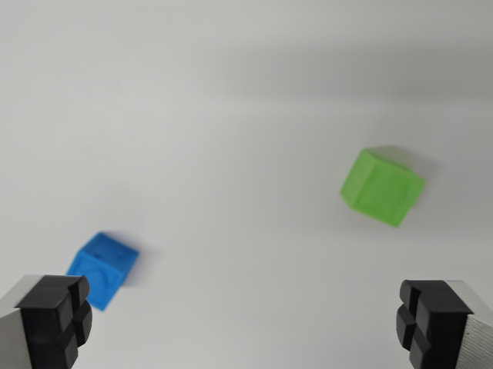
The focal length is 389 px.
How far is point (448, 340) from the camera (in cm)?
9.1
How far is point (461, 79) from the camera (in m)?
0.402
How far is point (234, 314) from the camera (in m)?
0.485
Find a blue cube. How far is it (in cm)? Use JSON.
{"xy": [102, 268], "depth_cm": 41.6}
